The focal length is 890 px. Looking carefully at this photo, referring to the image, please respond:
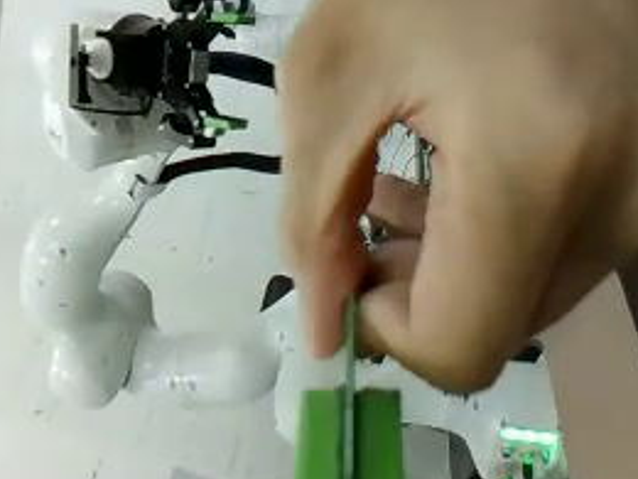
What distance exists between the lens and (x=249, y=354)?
117.3cm

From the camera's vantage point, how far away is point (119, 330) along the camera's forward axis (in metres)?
1.180

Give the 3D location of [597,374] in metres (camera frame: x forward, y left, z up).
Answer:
(0.791, -0.260, -0.128)

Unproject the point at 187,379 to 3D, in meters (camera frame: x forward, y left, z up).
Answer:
(1.198, 0.182, -0.194)

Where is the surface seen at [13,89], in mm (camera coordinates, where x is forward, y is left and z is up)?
(3761, 1381, 665)

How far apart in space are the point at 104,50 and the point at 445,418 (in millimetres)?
654

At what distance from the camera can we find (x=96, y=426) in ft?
11.248

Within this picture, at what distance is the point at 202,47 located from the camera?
2.615 ft

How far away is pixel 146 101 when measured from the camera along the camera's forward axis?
0.814 metres

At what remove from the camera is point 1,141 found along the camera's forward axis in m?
3.927

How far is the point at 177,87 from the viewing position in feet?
2.640

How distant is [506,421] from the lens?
111.1 cm

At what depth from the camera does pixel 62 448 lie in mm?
3295
